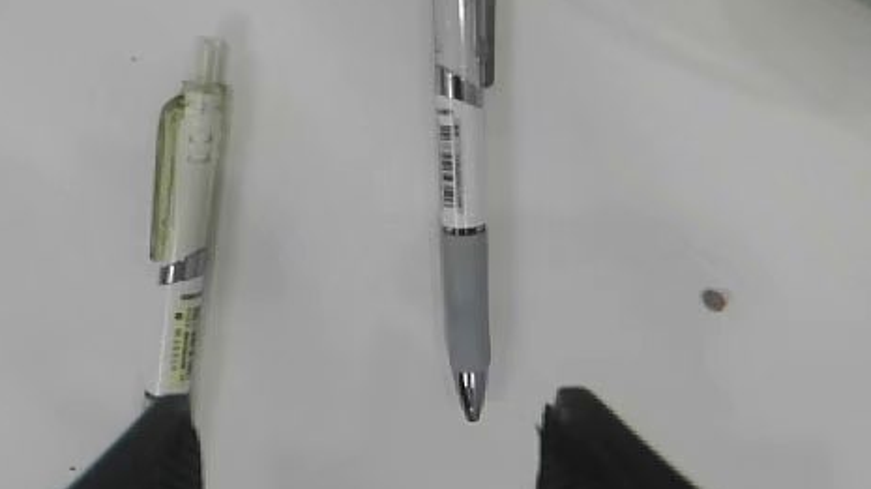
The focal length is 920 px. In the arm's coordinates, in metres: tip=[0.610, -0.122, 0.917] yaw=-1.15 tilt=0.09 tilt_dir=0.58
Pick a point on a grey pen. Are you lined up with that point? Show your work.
Grey pen: pixel (456, 167)
Spot straight below the gripper: (361, 163)
Offset right in the image: about 0.024 m
Offset up in the image: about 0.001 m
Image right, in the arm's axes = (cos(yaw), sin(yaw)) = (cos(-1.15), sin(-1.15)) = (0.408, -0.913)
Image up, in the arm's axes = (-sin(yaw), cos(yaw)) = (0.913, 0.408)
Move = offset right * image right + offset up * image up = 0.024 * (0.408, -0.913) + 0.001 * (0.913, 0.408) = (0.011, -0.022) m
Goal = tip + move = (0.610, -0.122) + (0.011, -0.022) = (0.621, -0.144) m
Length of the move = sqrt(0.011^2 + (-0.022)^2) = 0.025 m
Lined up (within 0.02 m)? 0.025 >= 0.02, so no
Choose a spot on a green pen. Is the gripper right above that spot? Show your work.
Green pen: pixel (186, 214)
Spot straight below the gripper: (361, 163)
Offset right in the image: about -0.045 m
Offset up in the image: about -0.012 m
Image right, in the arm's axes = (cos(yaw), sin(yaw)) = (cos(-1.15), sin(-1.15)) = (0.408, -0.913)
Image up, in the arm's axes = (-sin(yaw), cos(yaw)) = (0.913, 0.408)
Move = offset right * image right + offset up * image up = -0.045 * (0.408, -0.913) + (-0.012) * (0.913, 0.408) = (-0.029, 0.036) m
Goal = tip + move = (0.610, -0.122) + (-0.029, 0.036) = (0.581, -0.086) m
Length of the move = sqrt((-0.029)^2 + 0.036^2) = 0.046 m
Lined up (within 0.02 m)? 0.046 >= 0.02, so no
